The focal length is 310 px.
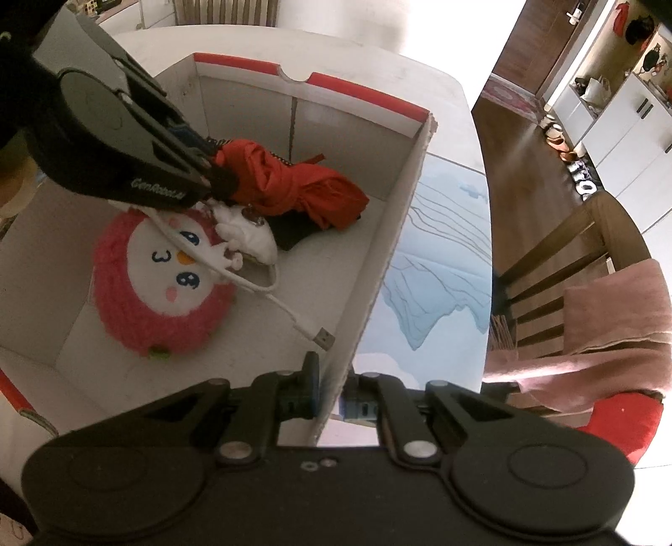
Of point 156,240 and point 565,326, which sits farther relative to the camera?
point 565,326

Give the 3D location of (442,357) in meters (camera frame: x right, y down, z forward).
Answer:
(0.088, 0.053, 0.227)

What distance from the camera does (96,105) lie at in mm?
67

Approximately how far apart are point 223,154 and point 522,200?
170.1 cm

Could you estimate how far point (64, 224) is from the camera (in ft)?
0.510

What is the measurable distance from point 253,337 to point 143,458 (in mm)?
167

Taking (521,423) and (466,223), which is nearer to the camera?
(521,423)

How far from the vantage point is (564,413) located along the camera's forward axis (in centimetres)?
38.2

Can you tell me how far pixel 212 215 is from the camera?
0.179m

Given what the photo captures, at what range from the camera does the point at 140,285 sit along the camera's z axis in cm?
14.4

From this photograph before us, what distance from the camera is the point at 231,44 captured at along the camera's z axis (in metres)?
0.396

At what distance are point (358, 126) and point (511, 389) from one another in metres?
0.567

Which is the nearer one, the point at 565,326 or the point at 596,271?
the point at 565,326

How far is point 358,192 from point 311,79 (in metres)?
0.096

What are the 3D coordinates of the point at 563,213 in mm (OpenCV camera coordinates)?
(1396, -443, 1443)

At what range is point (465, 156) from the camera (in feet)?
1.082

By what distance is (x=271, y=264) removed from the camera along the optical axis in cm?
21.2

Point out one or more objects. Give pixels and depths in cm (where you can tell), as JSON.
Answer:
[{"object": "white USB cable", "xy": [294, 319]}, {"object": "white cardboard box", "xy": [378, 269]}, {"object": "pink plush toy", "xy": [164, 286], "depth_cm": 15.0}]
